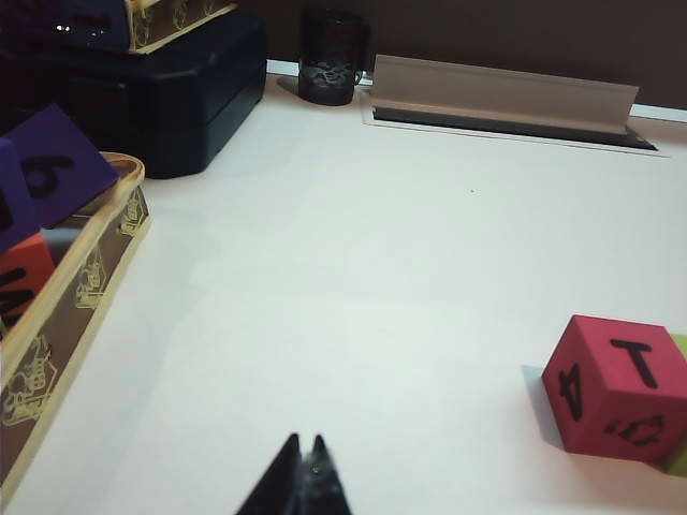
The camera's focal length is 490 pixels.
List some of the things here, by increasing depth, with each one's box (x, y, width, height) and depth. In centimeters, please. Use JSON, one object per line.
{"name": "red cube", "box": [542, 315, 145, 146], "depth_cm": 22.1}
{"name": "brown box", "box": [0, 152, 150, 351], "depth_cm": 22.2}
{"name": "purple cube", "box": [0, 138, 40, 115], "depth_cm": 24.2}
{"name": "orange cube", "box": [0, 233, 55, 94], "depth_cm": 24.9}
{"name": "purple cube", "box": [5, 104, 113, 123], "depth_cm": 27.7}
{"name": "black plastic case", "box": [0, 11, 266, 167], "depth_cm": 39.4}
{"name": "black mug", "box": [298, 9, 69, 96], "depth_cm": 60.6}

